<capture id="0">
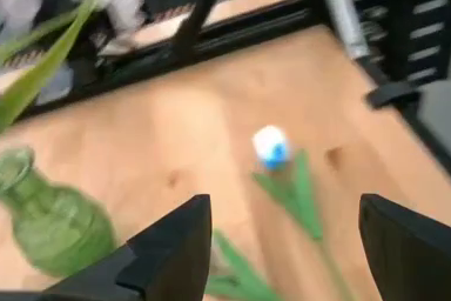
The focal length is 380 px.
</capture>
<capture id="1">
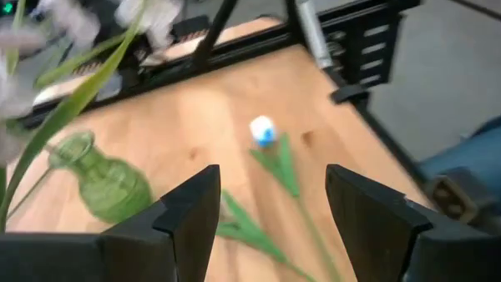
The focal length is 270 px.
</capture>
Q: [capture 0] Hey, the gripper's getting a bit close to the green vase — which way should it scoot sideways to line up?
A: Left
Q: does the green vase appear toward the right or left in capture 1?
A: Left
